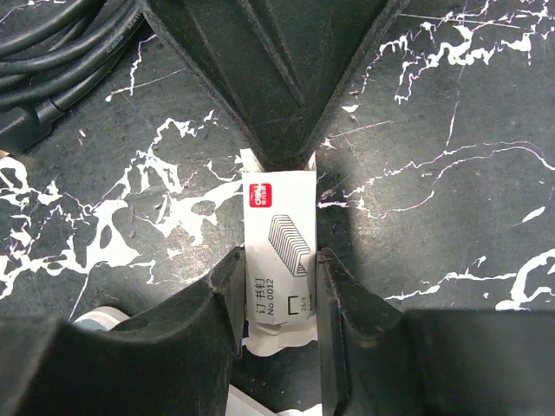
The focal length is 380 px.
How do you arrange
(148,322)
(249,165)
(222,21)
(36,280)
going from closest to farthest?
(148,322), (222,21), (249,165), (36,280)

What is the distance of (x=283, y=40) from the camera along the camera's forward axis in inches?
3.88

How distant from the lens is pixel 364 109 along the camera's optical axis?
14.8cm

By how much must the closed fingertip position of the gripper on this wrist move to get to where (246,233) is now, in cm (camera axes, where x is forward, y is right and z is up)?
(-1.4, -1.2, 1.0)

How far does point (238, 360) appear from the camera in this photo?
0.521 feet

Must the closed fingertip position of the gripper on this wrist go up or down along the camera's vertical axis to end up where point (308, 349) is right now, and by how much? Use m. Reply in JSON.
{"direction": "down", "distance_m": 0.040}

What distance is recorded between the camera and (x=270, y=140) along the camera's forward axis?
12.3 centimetres

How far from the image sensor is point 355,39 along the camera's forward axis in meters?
0.095

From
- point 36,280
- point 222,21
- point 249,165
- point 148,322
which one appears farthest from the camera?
point 36,280

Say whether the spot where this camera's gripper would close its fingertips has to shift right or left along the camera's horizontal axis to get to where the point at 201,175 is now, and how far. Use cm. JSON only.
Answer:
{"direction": "left", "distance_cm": 3.2}

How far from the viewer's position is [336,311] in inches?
3.20

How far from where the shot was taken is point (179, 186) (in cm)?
15.5

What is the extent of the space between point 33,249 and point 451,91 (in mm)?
183

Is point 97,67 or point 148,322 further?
point 97,67

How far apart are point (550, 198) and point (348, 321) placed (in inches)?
4.81

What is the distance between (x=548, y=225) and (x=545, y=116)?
4.4 cm

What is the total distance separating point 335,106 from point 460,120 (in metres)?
0.064

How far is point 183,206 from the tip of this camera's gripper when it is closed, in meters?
0.045

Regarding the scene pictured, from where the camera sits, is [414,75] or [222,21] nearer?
[222,21]

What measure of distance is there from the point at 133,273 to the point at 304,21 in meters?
0.119

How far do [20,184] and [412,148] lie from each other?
16.1cm

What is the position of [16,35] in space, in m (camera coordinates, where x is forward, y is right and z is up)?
(0.135, -0.090, 0.060)

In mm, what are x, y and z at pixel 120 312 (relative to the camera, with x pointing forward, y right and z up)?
(159, -65, -43)

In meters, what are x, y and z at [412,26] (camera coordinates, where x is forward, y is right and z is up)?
(0.144, 0.053, 0.071)

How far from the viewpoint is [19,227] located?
0.162 metres

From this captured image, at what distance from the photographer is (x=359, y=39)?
95 millimetres

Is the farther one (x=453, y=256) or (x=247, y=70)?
(x=453, y=256)
